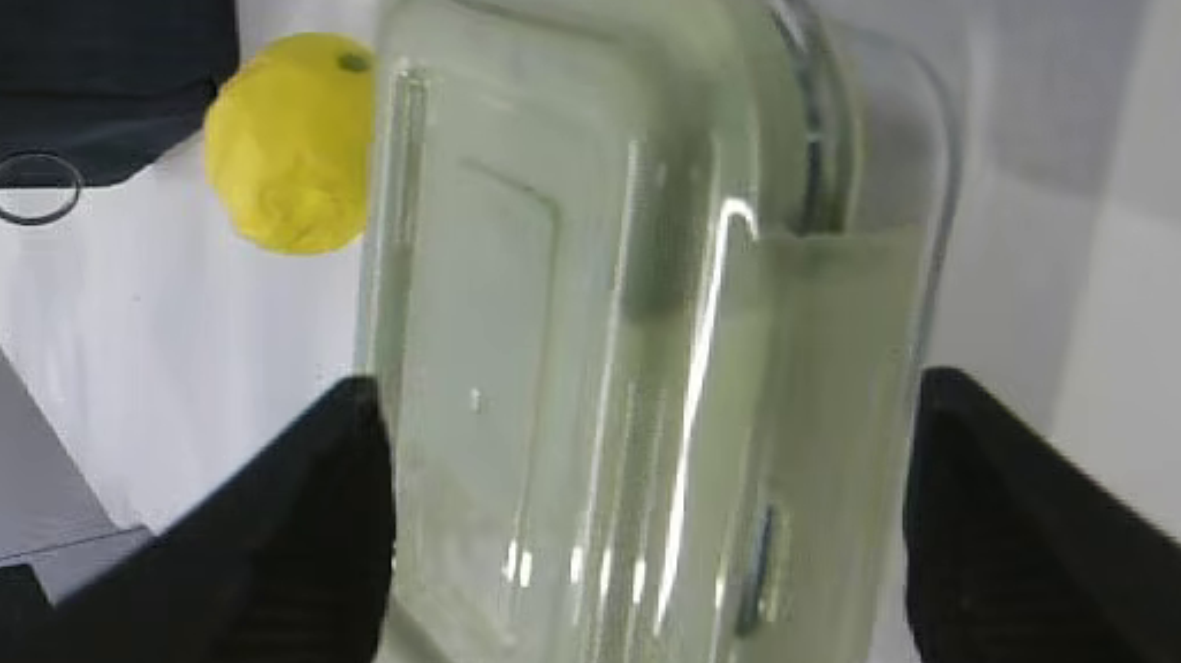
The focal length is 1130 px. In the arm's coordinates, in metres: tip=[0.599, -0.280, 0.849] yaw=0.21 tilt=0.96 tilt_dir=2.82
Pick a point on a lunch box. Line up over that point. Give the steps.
Lunch box: at (627, 346)
Spot straight below the gripper: (815, 416)
Gap right in the image ≈ -0.025 m
Gap up in the image ≈ 0.007 m
Image right, in the arm's axes = (cos(yaw), sin(yaw)) = (cos(0.21), sin(0.21)) = (0.978, 0.208)
Image up, in the arm's axes = (-sin(yaw), cos(yaw)) = (-0.208, 0.978)
Move = gap right · image right + gap up · image up = -0.025 · (0.978, 0.208) + 0.007 · (-0.208, 0.978) = (-0.026, 0.002) m
Goal = tip + move = (0.599, -0.280) + (-0.026, 0.002) = (0.573, -0.278) m
Distance to move = √((-0.026)² + 0.002²) = 0.026 m
Lined up before moving (within 0.02 m)? 0.026 ≥ 0.02, so no
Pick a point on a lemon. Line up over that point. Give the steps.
Lemon: at (293, 146)
Spot straight below the gripper: (815, 416)
Gap right in the image ≈ -0.182 m
Gap up in the image ≈ 0.043 m
Image right, in the arm's axes = (cos(yaw), sin(yaw)) = (cos(0.21), sin(0.21)) = (0.978, 0.208)
Image up, in the arm's axes = (-sin(yaw), cos(yaw)) = (-0.208, 0.978)
Move = gap right · image right + gap up · image up = -0.182 · (0.978, 0.208) + 0.043 · (-0.208, 0.978) = (-0.187, 0.004) m
Goal = tip + move = (0.599, -0.280) + (-0.187, 0.004) = (0.412, -0.276) m
Distance to move = √((-0.187)² + 0.004²) = 0.187 m
Lined up before moving (within 0.02 m)? 0.187 ≥ 0.02, so no
